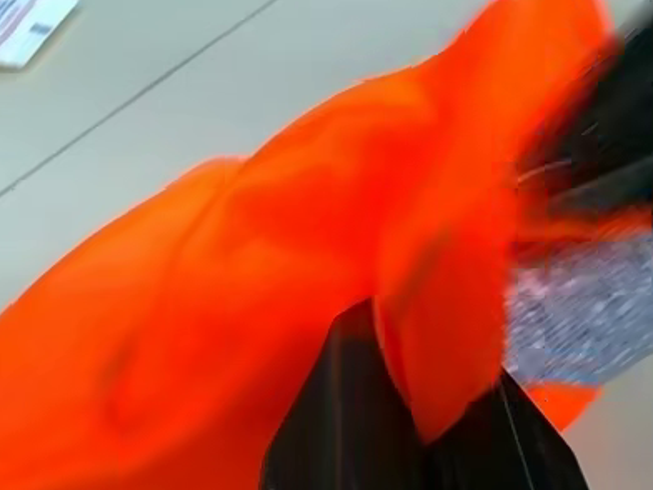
Distance of the white tube at column 598, row 309 from the lens? Give it in mm. Just the number. Answer: 109
Please verify whether the lens is less than 200mm from point column 592, row 125. (Y/N) Answer: Y
Looking at this photo, what's the depth of point column 548, row 269? Give it in mm. Just the number. Answer: 106
Calculate the distance from point column 355, row 367 to the white tube at column 598, row 309. Give it in mm. Just the number. Answer: 60
Find the distance between point column 443, row 434 and the camera. Give it in mm. Just the number. Answer: 65
